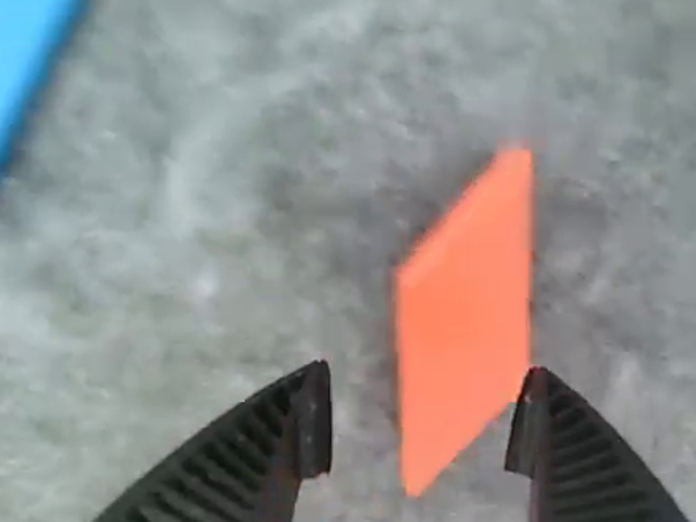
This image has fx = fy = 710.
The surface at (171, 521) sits 89 millimeters from the camera.
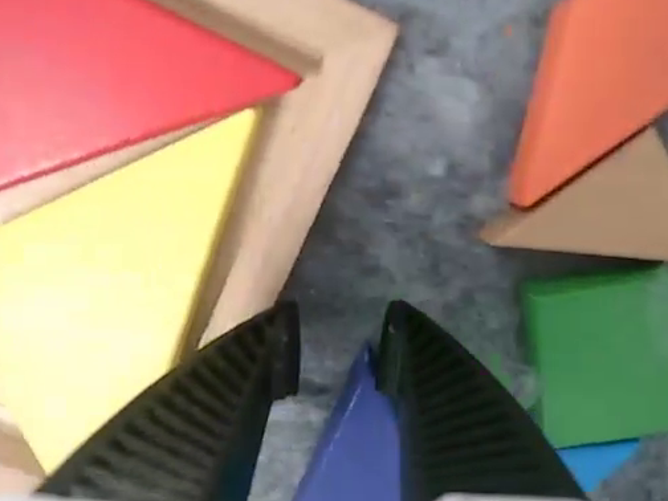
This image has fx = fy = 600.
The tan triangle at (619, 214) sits 113 millimeters from the camera.
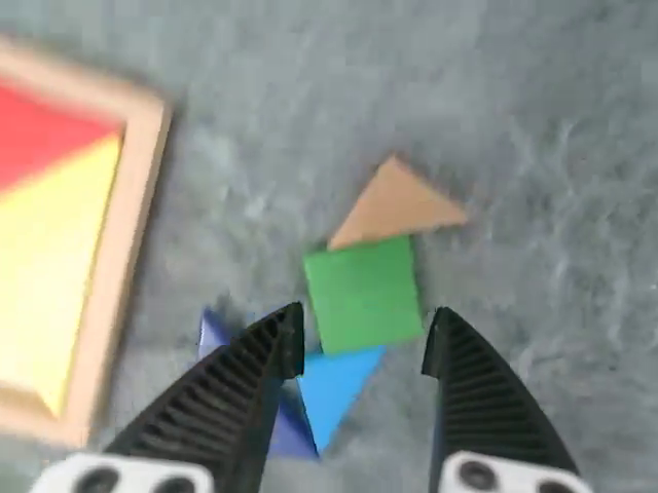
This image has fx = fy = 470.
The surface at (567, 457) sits 79 millimeters from the camera.
